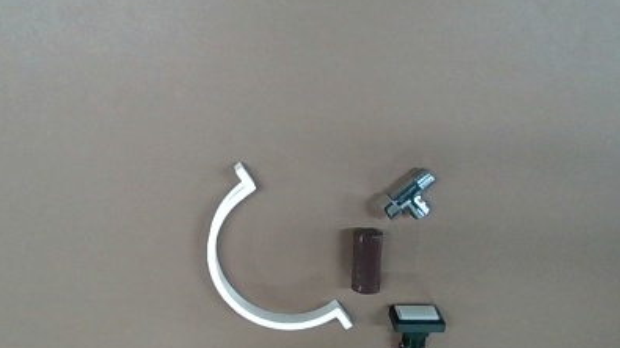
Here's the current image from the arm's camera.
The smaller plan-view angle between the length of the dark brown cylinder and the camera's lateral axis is 89 degrees.
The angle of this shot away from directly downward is 12 degrees.
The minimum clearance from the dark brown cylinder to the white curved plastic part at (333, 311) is 0.021 m.
